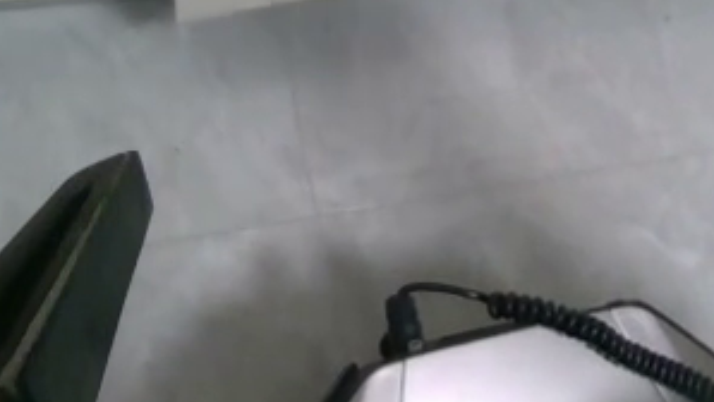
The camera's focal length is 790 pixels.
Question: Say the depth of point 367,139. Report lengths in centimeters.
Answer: 87 centimeters

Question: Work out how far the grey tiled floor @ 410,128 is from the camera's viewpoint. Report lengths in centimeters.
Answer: 88 centimeters

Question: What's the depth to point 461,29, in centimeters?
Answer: 92 centimeters

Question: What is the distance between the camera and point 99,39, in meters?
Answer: 0.82 meters

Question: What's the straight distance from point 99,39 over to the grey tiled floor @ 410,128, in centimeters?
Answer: 34 centimeters

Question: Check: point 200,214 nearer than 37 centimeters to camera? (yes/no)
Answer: no

